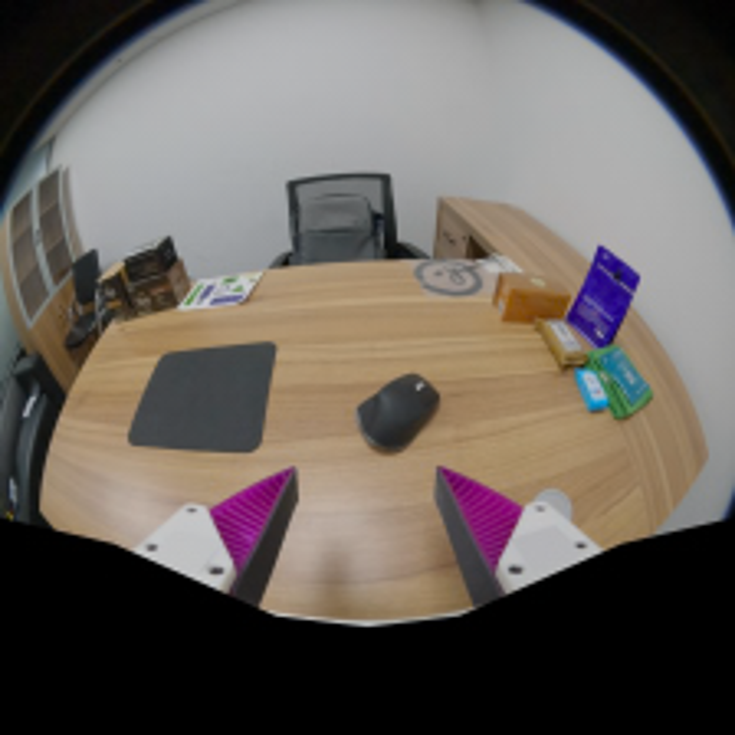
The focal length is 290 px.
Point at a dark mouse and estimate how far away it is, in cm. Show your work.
Location: (388, 418)
Endpoints: (377, 390), (419, 432)
Span in pixels = √((419 - 377)² + (432 - 390)²) = 59 px
True span ≈ 7.2 cm
Depth = focal length × true span / span in pixels = 290 × 7.2 / 59 = 35.4 cm
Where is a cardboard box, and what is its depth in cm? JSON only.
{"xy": [520, 296], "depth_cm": 47.1}
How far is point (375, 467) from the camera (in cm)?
32.6
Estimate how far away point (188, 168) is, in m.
1.182
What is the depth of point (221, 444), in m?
0.342
